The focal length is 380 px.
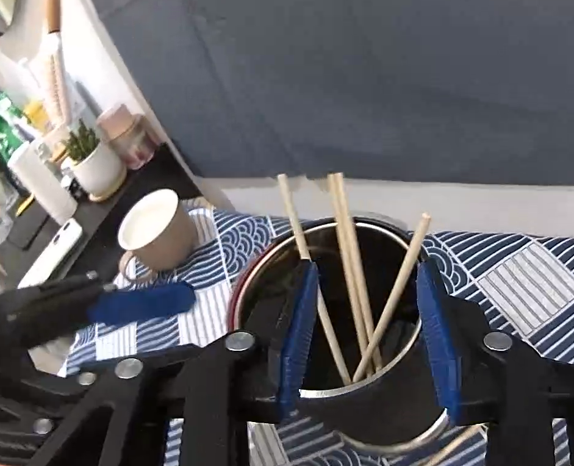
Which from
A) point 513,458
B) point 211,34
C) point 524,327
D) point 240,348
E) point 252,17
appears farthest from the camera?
point 211,34

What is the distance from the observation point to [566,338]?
237mm

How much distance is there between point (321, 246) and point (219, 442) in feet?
0.53

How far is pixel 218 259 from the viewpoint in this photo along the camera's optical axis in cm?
47.0

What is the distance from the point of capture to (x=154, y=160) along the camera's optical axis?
0.58 m

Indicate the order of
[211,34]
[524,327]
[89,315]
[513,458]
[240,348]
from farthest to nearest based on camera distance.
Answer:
1. [211,34]
2. [524,327]
3. [89,315]
4. [240,348]
5. [513,458]

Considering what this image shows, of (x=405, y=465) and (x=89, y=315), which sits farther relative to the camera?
(x=405, y=465)

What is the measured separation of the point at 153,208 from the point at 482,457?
457 mm

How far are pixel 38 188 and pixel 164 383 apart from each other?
2.021ft

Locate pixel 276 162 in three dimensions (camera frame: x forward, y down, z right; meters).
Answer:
(0.498, -0.093, -0.016)

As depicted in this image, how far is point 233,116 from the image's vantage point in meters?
0.46

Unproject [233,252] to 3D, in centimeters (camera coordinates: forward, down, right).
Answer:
(46.5, 2.5, -6.6)

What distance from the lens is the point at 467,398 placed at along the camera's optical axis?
0.07m

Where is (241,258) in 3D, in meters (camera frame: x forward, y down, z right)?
(0.454, 0.032, -0.055)

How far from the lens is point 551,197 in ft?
1.05

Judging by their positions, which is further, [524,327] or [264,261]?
[524,327]

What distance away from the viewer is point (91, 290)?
0.19m

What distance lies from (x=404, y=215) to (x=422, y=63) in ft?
0.56

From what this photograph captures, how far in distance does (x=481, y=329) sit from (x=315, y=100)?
13.37 inches

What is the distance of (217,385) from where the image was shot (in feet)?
0.24

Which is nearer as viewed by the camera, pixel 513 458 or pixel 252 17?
pixel 513 458

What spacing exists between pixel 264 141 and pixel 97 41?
1.068ft

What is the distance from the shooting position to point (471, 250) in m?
0.33
